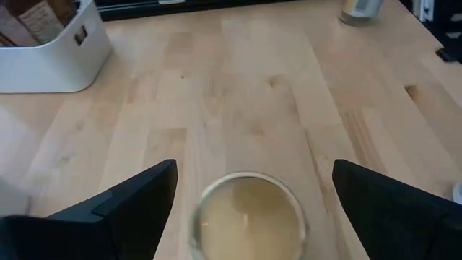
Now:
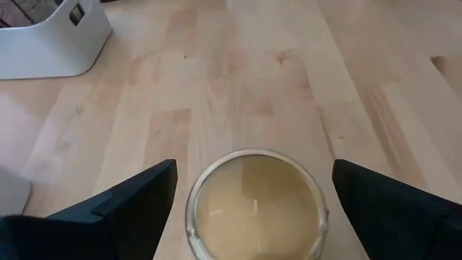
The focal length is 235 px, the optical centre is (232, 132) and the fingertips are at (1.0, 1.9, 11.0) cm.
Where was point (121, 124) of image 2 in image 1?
[120, 140]
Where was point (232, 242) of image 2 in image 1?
[229, 253]
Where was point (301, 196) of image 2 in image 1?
[285, 213]
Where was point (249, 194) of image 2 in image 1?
[241, 210]
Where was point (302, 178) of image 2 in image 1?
[286, 198]
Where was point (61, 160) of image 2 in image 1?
[60, 174]
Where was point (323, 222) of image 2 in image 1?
[304, 235]
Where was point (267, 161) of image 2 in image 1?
[258, 182]
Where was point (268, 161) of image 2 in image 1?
[259, 182]
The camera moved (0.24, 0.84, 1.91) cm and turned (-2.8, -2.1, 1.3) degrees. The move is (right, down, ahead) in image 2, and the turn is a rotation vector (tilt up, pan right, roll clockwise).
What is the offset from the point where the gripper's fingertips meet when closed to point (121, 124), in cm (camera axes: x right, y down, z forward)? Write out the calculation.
In image 1: (120, 140)
Lens distortion: small, but the parallax is too slight for a reliable depth
Depth by eye ≈ 27.4 cm
Right of the camera ≈ -13.1 cm
Down from the camera ≈ -0.9 cm
Offset = (right, down, depth) - fingertips = (-13.1, -0.9, 27.4) - (1.0, 1.9, 11.0) = (-14.1, -2.8, 16.4) cm
Between the fingers? no
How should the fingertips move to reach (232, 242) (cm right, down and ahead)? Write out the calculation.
In image 1: (229, 253)
Lens distortion: small
Without the rotation = (229, 253) rotated by (2.8, 2.1, -1.3) degrees = (240, 239)
Shift in x = 240 - 232 = 8 px, too small to triangulate
Depth by eye ≈ 9.2 cm
Right of the camera = (x - centre x) · depth / focal length = (232 - 232) · 9.2 / 235 = 0.0 cm
Down from the camera = (y - centre y) · depth / focal length = (242 - 132) · 9.2 / 235 = 4.3 cm
Offset = (right, down, depth) - fingertips = (0.0, 4.3, 9.2) - (1.0, 1.9, 11.0) = (-1.0, 2.4, -1.8) cm
Between the fingers? maybe
